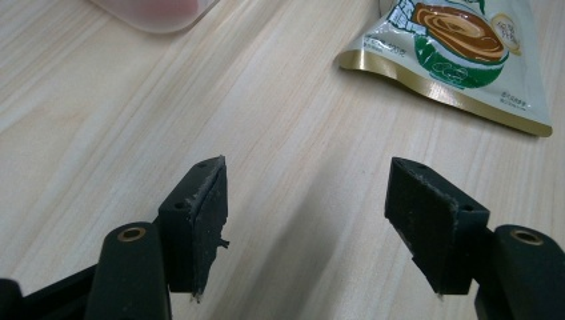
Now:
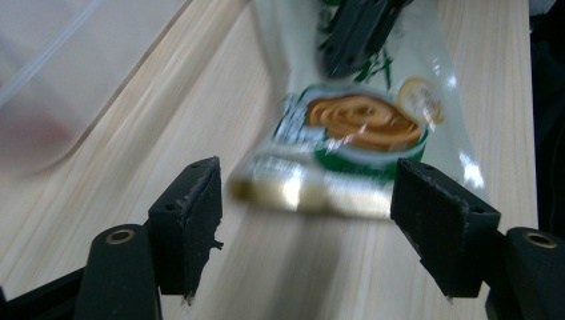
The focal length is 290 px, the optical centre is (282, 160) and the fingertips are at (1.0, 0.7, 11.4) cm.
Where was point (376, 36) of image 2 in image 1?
out of view
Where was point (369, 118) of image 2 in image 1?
[461, 33]
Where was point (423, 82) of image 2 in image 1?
[508, 20]
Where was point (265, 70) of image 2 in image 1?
out of view
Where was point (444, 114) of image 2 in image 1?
[521, 50]
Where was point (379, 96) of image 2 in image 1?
[477, 15]
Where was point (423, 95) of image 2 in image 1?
[509, 29]
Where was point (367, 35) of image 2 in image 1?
out of view
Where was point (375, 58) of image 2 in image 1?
out of view
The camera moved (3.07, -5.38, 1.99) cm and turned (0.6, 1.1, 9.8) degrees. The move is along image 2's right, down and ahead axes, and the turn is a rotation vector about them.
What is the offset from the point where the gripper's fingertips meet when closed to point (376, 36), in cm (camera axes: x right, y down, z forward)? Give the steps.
In image 1: out of view, so can't triangulate
Depth by eye ≈ 15.5 cm
Right of the camera = (x − centre x) × depth / focal length = (376 − 282) × 15.5 / 290 = 5.0 cm
Down from the camera = (y − centre y) × depth / focal length = (36 − 160) × 15.5 / 290 = -6.6 cm
Offset = (right, down, depth) − fingertips = (5.0, -6.6, 15.5) − (1.0, 0.7, 11.4) = (4.0, -7.3, 4.1) cm
Between the fingers? no
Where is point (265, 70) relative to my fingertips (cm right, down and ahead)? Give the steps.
In image 1: out of view, so can't triangulate
Depth by eye ≈ 16.2 cm
Right of the camera = (x − centre x) × depth / focal length = (265 − 282) × 16.2 / 290 = -0.9 cm
Down from the camera = (y − centre y) × depth / focal length = (70 − 160) × 16.2 / 290 = -5.0 cm
Offset = (right, down, depth) − fingertips = (-0.9, -5.0, 16.2) − (1.0, 0.7, 11.4) = (-1.9, -5.7, 4.8) cm
Between the fingers? no
